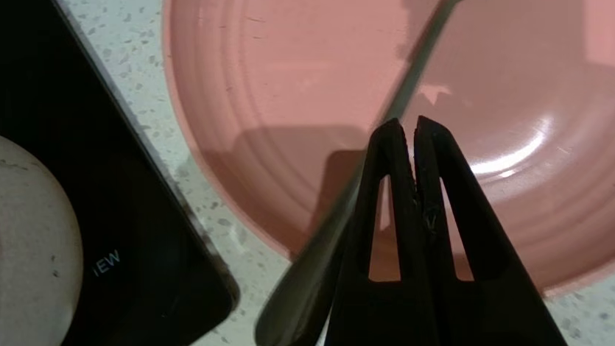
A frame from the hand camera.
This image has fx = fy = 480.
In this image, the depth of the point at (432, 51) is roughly 167 millimetres.
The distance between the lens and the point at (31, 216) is 163 millimetres.
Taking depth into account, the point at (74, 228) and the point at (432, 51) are 145 millimetres apart.
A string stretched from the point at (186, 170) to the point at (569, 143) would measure 143 millimetres.
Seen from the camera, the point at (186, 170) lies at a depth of 195 millimetres.
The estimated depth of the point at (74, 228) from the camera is 186 millimetres.
